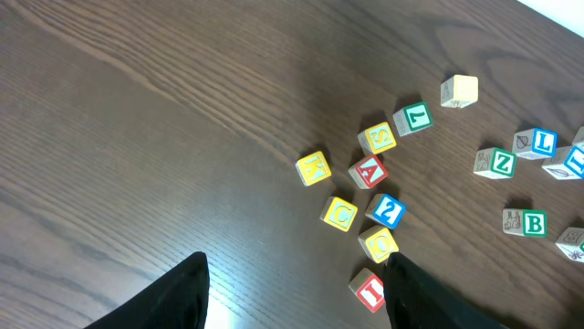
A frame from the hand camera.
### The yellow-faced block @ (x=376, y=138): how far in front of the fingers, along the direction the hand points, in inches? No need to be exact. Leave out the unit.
10

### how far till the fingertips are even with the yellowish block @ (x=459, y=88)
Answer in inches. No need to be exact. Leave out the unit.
11

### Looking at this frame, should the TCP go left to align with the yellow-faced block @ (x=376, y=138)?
no

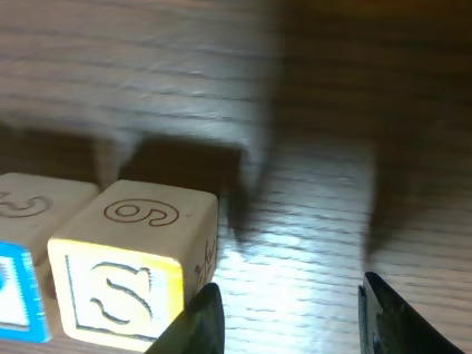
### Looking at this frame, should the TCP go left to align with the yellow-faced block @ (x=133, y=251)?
yes

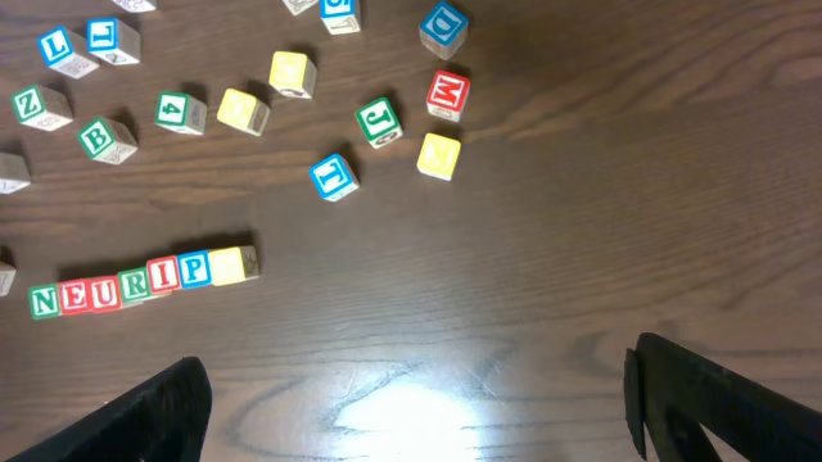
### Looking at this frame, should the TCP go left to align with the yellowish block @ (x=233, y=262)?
yes

